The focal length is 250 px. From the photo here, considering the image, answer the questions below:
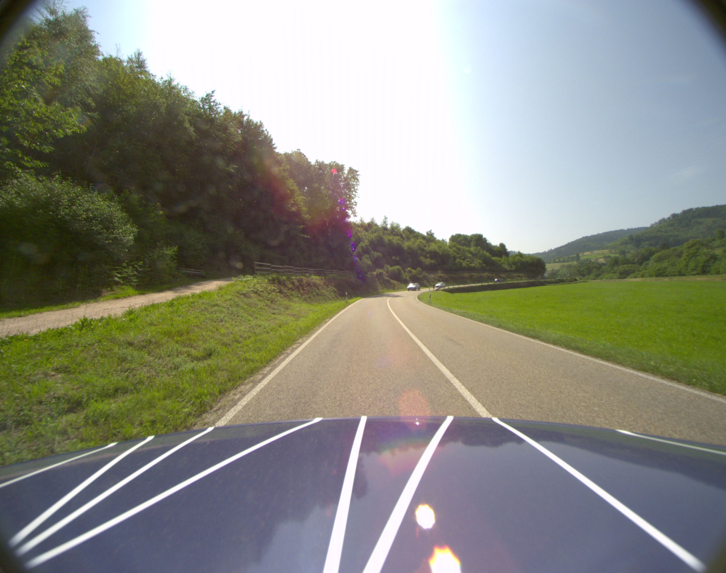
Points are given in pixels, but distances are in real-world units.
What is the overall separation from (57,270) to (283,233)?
3029 cm

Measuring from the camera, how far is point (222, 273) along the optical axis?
19.1m

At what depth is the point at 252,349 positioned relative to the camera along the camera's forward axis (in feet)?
20.5

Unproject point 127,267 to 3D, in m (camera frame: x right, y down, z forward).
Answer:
(-10.50, -0.96, 11.32)

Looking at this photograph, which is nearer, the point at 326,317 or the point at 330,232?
the point at 326,317

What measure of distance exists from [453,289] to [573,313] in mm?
50915

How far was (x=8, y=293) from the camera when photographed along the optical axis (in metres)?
7.23

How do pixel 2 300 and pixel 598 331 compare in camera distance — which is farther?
pixel 598 331

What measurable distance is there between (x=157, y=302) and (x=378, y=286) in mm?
46071

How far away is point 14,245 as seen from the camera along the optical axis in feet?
26.0

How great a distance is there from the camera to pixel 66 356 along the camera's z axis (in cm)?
406

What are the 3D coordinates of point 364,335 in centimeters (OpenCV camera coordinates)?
(-1, 159, 885)

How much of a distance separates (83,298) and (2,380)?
276 inches

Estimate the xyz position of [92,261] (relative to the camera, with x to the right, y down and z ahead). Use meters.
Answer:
(-9.95, -1.04, 9.34)

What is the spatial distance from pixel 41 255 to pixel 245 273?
1366 centimetres

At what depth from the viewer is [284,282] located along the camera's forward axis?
20488 millimetres

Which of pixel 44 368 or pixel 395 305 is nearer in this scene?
pixel 44 368

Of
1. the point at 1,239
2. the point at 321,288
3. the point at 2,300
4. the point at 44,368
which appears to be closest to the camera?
the point at 44,368

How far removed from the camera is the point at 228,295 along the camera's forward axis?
11.3 meters

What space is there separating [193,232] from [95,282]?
13267 mm

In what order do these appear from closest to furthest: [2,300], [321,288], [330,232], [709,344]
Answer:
[2,300], [709,344], [321,288], [330,232]

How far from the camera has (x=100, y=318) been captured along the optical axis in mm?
6620

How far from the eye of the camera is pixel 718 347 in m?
8.14
